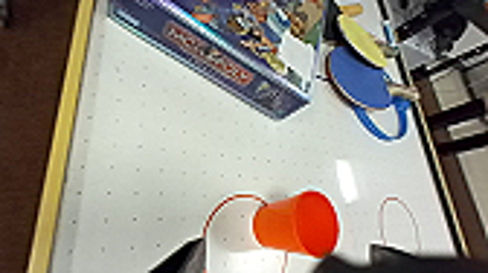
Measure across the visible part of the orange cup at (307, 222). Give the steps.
True span ≈ 9.6 cm
Opposite edges: (258, 213), (338, 229)
Apparent span = √((338 − 258)² + (229 − 213)²) = 82 px
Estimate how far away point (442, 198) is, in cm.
62.8
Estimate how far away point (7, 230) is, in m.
0.787
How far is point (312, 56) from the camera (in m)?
0.399
